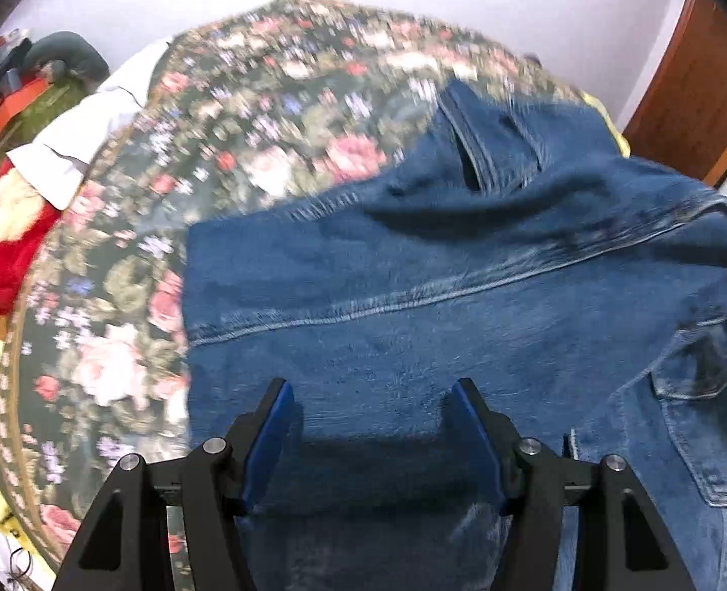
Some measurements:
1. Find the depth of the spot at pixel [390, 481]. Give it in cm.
12.9 centimetres
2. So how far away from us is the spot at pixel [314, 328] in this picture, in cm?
17.2 centimetres
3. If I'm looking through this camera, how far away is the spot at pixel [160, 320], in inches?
7.4 inches
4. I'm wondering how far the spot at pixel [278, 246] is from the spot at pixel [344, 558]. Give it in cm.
19.1 centimetres
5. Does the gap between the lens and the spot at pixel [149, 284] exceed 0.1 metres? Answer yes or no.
Yes
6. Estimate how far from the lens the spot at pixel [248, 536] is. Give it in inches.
4.7 inches
